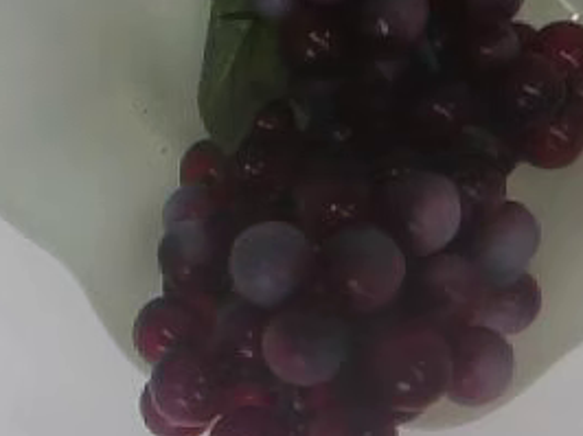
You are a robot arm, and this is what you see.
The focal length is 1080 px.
Between the plate at [38, 69] and the grapes at [356, 242], the one that comes first in depth is the grapes.
